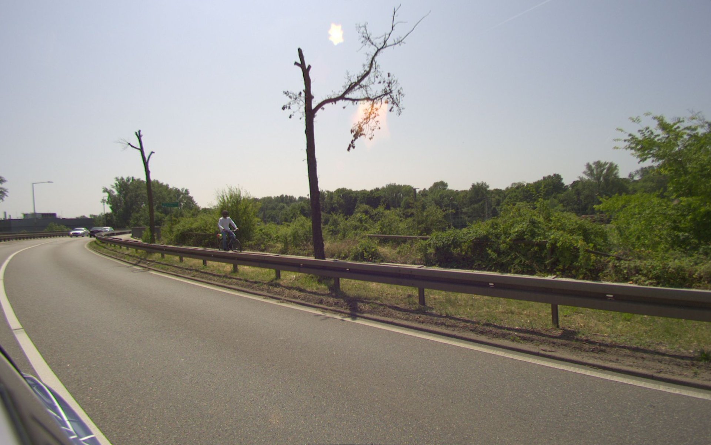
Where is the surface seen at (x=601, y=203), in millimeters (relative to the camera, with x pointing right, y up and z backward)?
(6474, 433, -9492)

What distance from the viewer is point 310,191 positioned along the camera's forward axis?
8436 millimetres

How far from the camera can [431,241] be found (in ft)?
37.4

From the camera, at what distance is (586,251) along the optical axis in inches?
301

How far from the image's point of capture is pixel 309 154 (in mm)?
8387

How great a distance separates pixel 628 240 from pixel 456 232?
3.62m

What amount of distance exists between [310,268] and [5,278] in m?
10.1

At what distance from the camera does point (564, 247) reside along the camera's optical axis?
800cm

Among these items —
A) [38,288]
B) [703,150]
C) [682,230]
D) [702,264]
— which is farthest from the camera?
[38,288]

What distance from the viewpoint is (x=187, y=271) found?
11192 millimetres

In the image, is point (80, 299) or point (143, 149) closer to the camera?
point (80, 299)

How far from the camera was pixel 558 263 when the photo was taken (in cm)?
835

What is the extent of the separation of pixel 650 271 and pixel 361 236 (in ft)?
25.4

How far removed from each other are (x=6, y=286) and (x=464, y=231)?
13.1 m

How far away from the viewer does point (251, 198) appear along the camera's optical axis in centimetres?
1781

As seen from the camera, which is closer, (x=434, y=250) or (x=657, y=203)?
(x=657, y=203)

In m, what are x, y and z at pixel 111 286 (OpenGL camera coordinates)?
(-6.17, -1.63, -9.55)

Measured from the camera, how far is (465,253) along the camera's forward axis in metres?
9.87

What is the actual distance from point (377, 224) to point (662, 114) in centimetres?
883

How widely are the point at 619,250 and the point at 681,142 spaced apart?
2575mm

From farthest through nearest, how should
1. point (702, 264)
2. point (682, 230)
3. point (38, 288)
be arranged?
point (38, 288), point (682, 230), point (702, 264)

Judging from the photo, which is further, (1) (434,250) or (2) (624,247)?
(1) (434,250)

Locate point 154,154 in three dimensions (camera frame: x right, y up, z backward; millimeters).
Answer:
(-9072, 3007, -17146)
